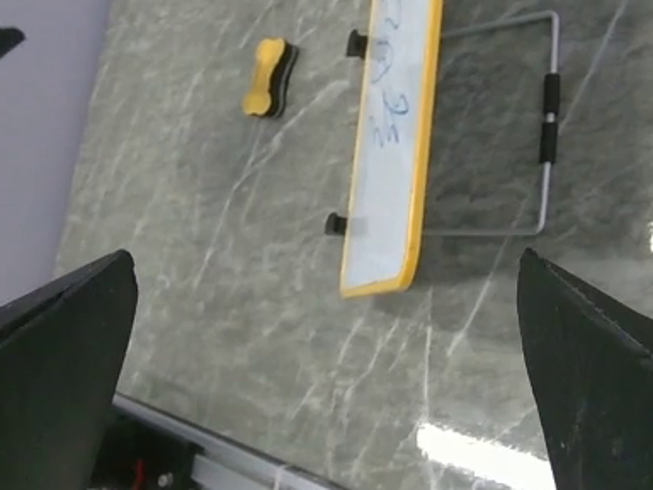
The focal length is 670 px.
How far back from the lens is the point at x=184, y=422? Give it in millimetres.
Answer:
632 mm.
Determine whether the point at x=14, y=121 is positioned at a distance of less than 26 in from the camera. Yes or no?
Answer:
No.
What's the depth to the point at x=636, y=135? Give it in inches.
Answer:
15.1 in.
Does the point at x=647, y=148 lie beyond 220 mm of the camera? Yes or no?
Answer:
Yes.
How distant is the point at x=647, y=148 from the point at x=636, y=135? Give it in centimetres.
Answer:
1.1 cm.
